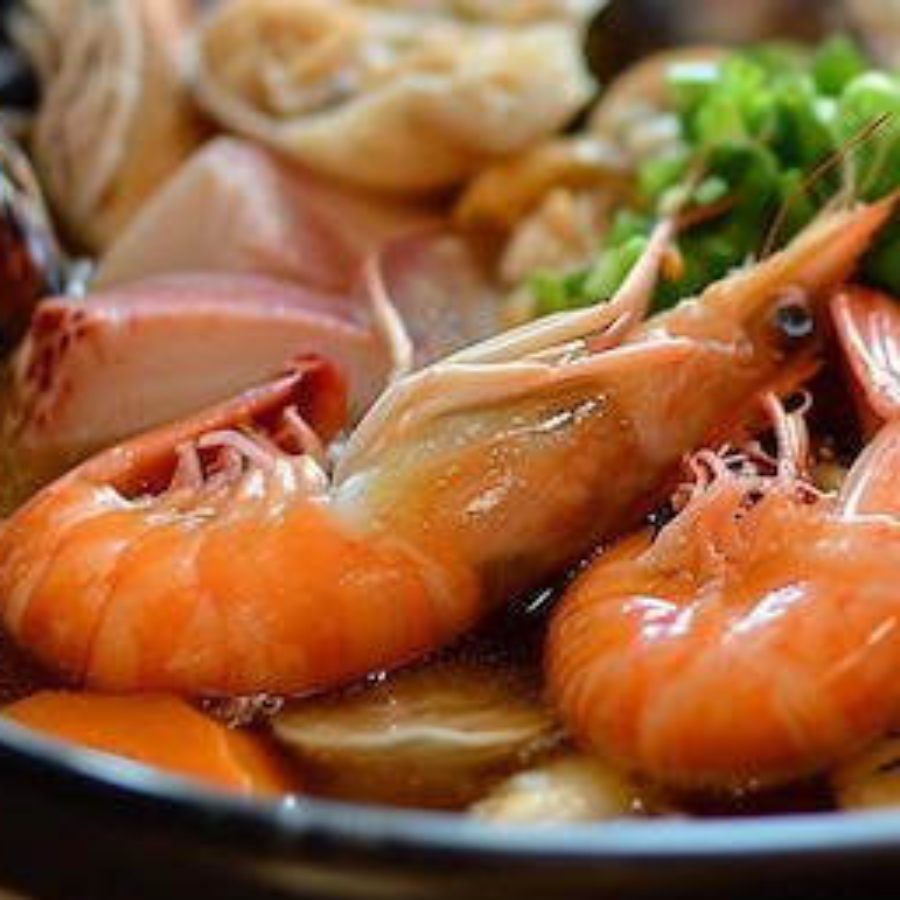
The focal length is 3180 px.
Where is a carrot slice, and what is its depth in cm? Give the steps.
Location: (155, 737)
Edges: (5, 705), (285, 772)
Span in pixels = √((285 - 5)² + (772 - 705)²) = 288 px
Real span ≈ 3.3 cm
Distance = focal length · real span / span in pixels = 3180 · 3.3 / 288 = 36.4 cm
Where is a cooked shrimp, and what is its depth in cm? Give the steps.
Location: (400, 488)
Edges: (15, 635), (891, 208)
Span in pixels = √((891 - 15)² + (635 - 208)²) = 975 px
Real span ≈ 11.9 cm
Distance = focal length · real span / span in pixels = 3180 · 11.9 / 975 = 38.8 cm
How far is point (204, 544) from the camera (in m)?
0.375
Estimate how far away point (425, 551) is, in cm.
38.1
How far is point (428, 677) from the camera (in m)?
0.382
